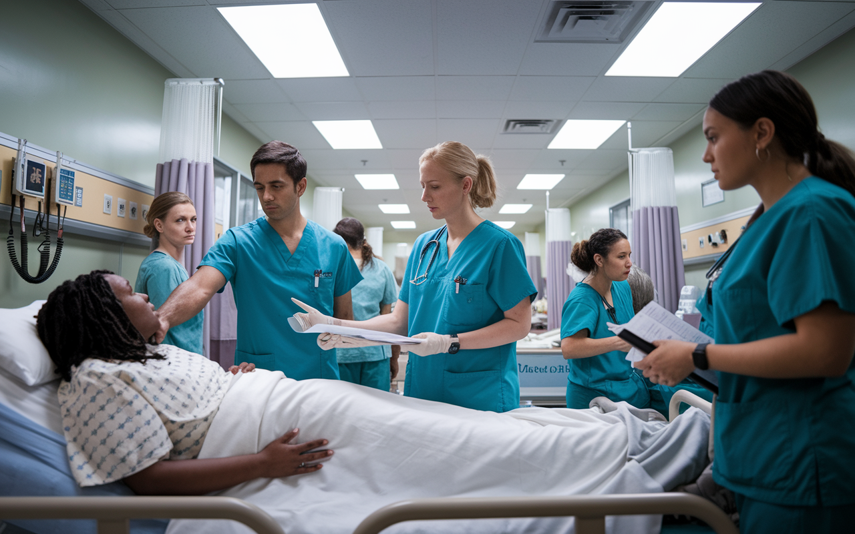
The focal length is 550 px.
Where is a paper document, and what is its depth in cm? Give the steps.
Location: (357, 334)
Opposite edges: (288, 322), (421, 341)
Size in pixels = √((421 - 288)² + (341 - 322)²) = 134 px
Actual size ≈ 34.8 cm
Distance = focal length × actual size / size in pixels = 550 × 34.8 / 134 = 142.8 cm
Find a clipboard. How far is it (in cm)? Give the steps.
Location: (695, 375)
Opposite edges: (620, 332), (717, 386)
Size in pixels = √((717 - 620)² + (386 - 332)²) = 111 px
Actual size ≈ 22.8 cm
Distance = focal length × actual size / size in pixels = 550 × 22.8 / 111 = 113.0 cm
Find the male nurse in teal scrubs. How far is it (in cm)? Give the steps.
Location: (274, 272)
Opposite edges: (269, 368), (281, 143)
Size in pixels = √((281 - 269)² + (368 - 143)²) = 225 px
Actual size ≈ 76.6 cm
Distance = focal length × actual size / size in pixels = 550 × 76.6 / 225 = 187.2 cm
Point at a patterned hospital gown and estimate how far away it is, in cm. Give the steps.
Location: (137, 412)
Opposite edges: (67, 441), (230, 374)
Size in pixels = √((230 - 67)² + (441 - 374)²) = 176 px
Actual size ≈ 40.0 cm
Distance = focal length × actual size / size in pixels = 550 × 40.0 / 176 = 125.0 cm
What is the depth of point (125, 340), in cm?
136.5
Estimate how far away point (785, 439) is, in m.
0.998
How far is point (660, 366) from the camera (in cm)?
107.4
